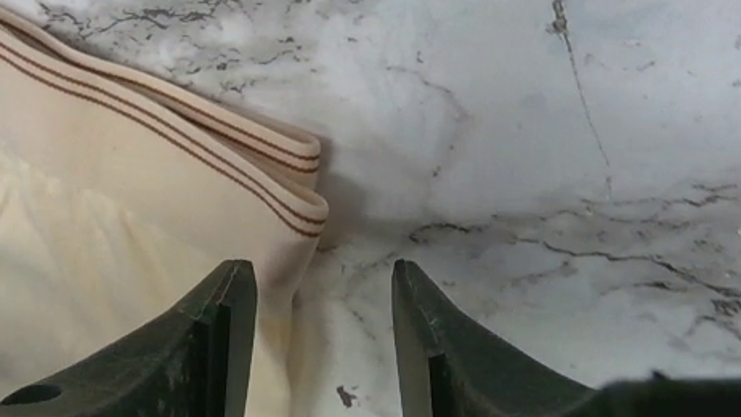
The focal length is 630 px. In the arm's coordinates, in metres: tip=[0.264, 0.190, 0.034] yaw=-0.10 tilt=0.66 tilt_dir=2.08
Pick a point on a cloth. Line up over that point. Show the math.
Cloth: pixel (71, 188)
Spot straight below the gripper: (360, 241)
Error right in the image ≈ -0.090 m
Error up in the image ≈ 0.007 m
Image right, in the arm's axes = (cos(yaw), sin(yaw)) = (cos(-0.10), sin(-0.10)) = (0.995, -0.100)
Image up, in the arm's axes = (-sin(yaw), cos(yaw)) = (0.100, 0.995)
Move = error right × image right + error up × image up = -0.090 × (0.995, -0.100) + 0.007 × (0.100, 0.995) = (-0.089, 0.016) m
New position = tip + move = (0.264, 0.190) + (-0.089, 0.016) = (0.175, 0.206) m
Distance to move = √((-0.089)² + 0.016²) = 0.090 m
Lined up before moving (within 0.02 m)? 0.090 ≥ 0.02, so no
